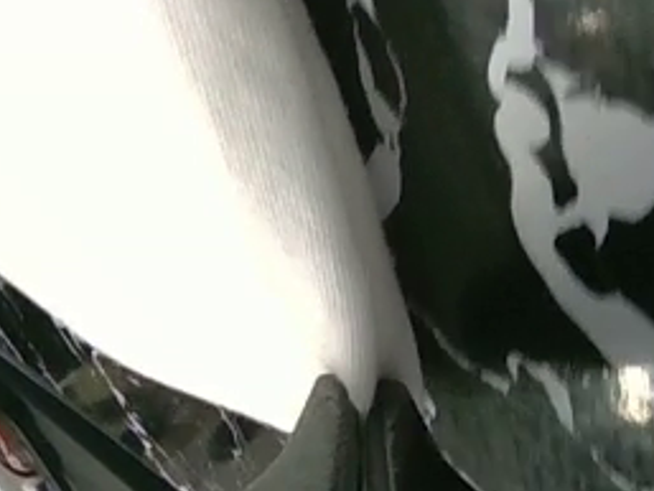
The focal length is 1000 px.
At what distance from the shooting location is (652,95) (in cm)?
8.8

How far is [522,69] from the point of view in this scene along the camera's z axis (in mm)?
98

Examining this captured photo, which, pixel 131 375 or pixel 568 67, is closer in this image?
pixel 568 67

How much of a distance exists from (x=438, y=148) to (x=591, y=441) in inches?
1.77

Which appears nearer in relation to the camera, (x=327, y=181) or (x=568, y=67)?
(x=568, y=67)

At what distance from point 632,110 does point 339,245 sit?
4.6 centimetres

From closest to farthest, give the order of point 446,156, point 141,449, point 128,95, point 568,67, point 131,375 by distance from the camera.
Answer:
point 568,67
point 446,156
point 128,95
point 131,375
point 141,449

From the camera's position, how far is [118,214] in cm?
17.0

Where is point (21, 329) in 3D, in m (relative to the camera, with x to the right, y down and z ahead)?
(-0.116, 0.032, 0.385)

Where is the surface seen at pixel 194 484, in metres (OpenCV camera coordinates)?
(-0.043, 0.077, 0.323)

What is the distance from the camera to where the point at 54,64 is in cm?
15.3

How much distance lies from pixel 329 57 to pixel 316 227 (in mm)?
21

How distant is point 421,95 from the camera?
11.4cm

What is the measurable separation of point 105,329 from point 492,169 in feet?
0.399

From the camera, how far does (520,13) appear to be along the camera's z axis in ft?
0.309

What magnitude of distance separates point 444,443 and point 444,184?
0.060 meters

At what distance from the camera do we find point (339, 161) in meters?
0.124

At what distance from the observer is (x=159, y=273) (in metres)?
0.173

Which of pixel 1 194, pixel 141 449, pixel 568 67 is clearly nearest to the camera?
pixel 568 67

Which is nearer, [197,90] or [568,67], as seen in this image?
[568,67]

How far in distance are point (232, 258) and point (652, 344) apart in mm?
62

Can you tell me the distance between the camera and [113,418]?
0.357m

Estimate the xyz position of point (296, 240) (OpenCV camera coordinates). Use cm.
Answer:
(-0.4, -0.1, 12.8)
